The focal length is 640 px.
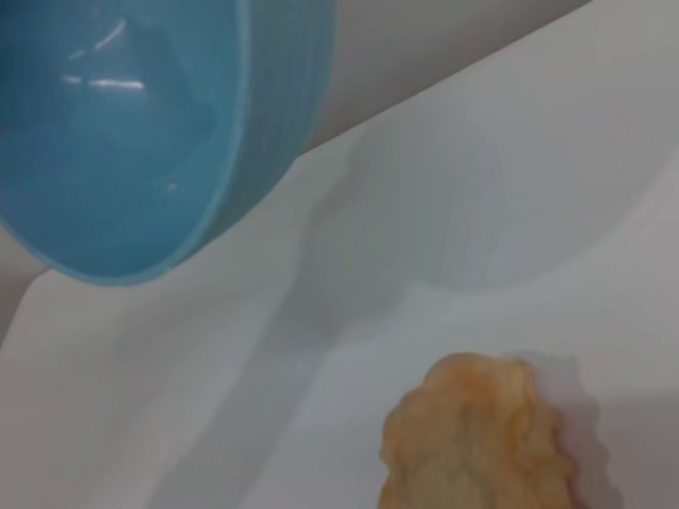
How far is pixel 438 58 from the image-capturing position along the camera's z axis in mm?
403

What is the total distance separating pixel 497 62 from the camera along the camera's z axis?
1.165ft
